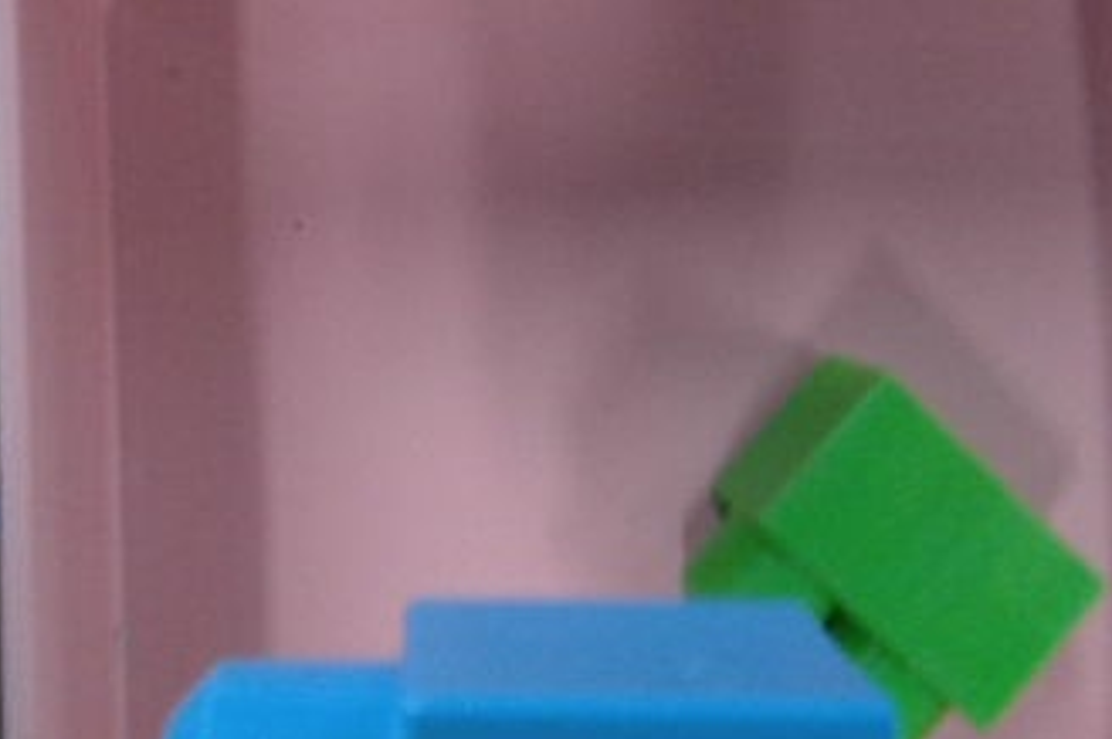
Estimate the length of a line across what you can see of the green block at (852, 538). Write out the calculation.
Physical size: about 6.8 cm
Edges: (746, 446), (1022, 687)
Size in pixels = sqrt((1022 - 746)^2 + (687 - 446)^2) = 366 px
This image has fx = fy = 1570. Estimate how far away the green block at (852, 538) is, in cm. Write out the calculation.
Distance = focal length * physical size / size in pixels = 1570 * 6.8 / 366 = 29.2 cm
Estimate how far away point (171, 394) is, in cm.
31.6
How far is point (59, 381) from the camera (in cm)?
24.6
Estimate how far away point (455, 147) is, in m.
0.324
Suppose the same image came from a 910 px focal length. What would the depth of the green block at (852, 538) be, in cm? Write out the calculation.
Distance = focal length * physical size / size in pixels = 910 * 6.8 / 366 = 16.9 cm
